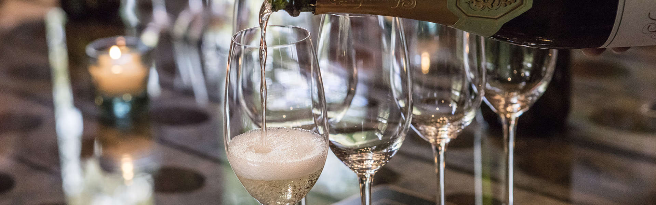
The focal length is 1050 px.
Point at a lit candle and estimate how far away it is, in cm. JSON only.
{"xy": [119, 72], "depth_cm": 105.0}
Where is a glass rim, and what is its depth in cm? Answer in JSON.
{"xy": [272, 46], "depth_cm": 63.2}
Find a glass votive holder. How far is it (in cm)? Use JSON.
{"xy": [120, 77], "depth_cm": 105.0}
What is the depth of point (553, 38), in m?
0.724
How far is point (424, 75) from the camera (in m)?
0.703
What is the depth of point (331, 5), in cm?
65.5
